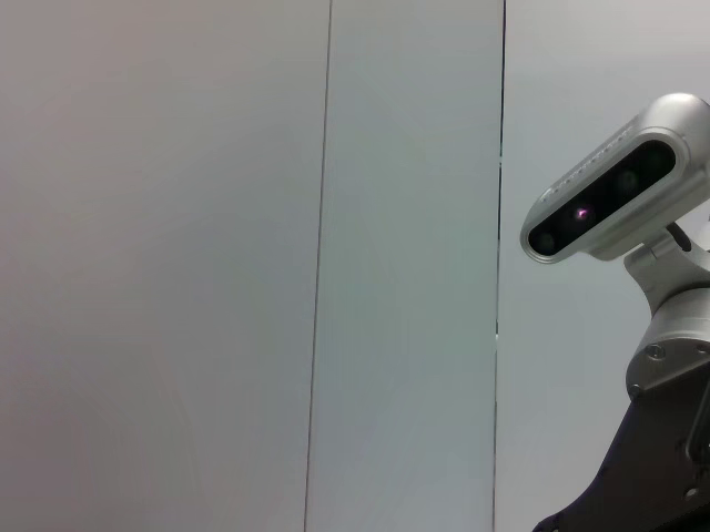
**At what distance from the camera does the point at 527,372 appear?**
~86.9cm

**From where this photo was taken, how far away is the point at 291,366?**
~56.6cm

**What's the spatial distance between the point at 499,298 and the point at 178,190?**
~53.2cm

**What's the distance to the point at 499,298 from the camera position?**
~89.6cm

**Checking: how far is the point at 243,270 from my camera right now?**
~52.6cm

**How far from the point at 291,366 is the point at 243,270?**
~9.6cm

